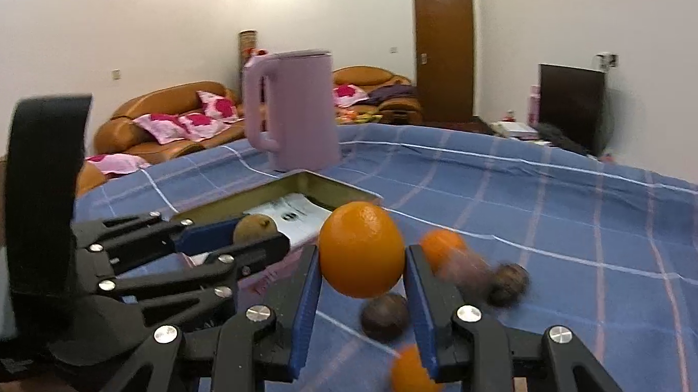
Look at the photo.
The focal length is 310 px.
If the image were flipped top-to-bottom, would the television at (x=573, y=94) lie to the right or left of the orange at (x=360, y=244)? Right
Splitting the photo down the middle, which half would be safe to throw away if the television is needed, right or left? Left
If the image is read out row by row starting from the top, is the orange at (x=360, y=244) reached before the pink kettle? No
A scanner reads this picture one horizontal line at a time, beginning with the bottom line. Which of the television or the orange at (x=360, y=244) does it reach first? The orange
